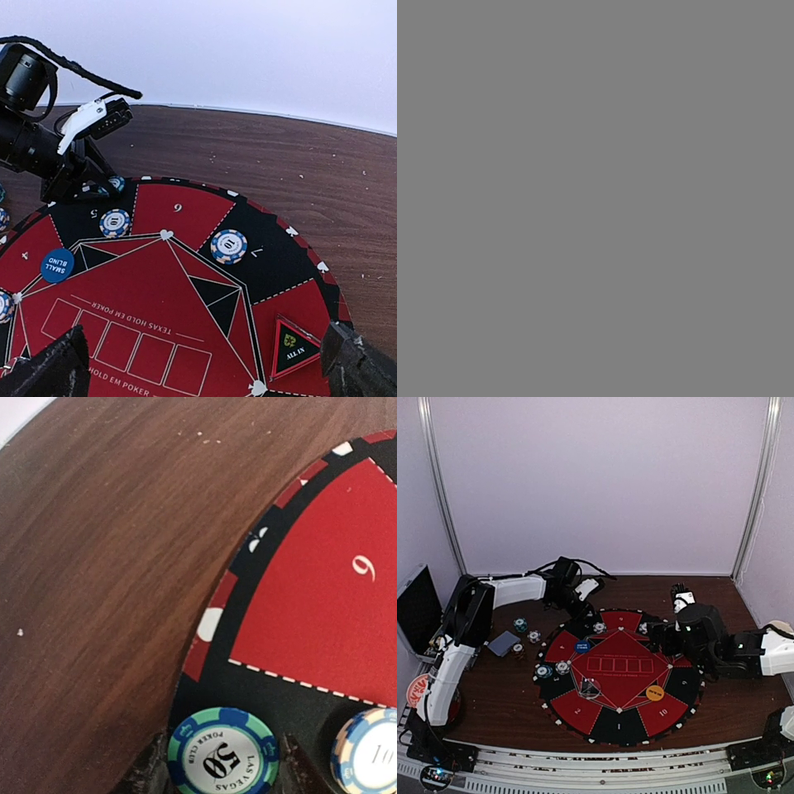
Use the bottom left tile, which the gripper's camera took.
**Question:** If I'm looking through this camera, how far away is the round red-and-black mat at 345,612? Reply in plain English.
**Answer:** From the viewpoint of this photo, the round red-and-black mat at 345,612 is 107 mm away.

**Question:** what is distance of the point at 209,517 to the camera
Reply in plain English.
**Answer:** The picture puts the point at 209,517 at a depth of 127 mm.

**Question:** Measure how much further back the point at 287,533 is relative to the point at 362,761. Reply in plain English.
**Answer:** The offset in depth of the point at 287,533 relative to the point at 362,761 is 39 mm.

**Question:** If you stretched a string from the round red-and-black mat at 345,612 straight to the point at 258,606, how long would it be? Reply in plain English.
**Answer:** The point at 258,606 lies at a distance from the round red-and-black mat at 345,612 of about 39 mm.

